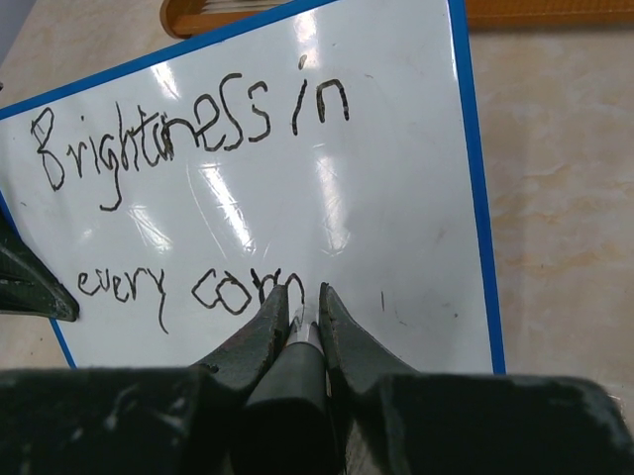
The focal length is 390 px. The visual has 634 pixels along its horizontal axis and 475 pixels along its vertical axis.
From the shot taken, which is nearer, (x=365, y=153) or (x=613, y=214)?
(x=365, y=153)

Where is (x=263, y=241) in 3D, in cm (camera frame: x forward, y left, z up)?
(21.0, 2.9, -0.1)

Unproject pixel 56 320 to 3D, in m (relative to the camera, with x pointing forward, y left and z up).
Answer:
(0.283, 0.192, -0.059)

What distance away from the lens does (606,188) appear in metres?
0.23

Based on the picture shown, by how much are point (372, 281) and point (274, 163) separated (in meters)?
0.08

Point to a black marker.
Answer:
(292, 380)

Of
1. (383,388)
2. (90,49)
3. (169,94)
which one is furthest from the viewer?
(90,49)

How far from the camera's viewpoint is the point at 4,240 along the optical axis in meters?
0.26

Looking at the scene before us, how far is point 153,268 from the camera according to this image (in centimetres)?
23.9

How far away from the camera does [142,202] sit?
0.745 ft

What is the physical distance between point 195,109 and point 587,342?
246 mm

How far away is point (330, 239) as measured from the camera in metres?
0.20

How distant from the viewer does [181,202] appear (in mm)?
220

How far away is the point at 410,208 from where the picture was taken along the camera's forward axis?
178 millimetres

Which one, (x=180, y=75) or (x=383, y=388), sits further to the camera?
(x=180, y=75)

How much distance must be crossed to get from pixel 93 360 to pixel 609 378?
0.33 m

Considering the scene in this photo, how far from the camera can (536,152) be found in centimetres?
25.7

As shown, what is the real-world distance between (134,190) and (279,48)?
11.8 cm
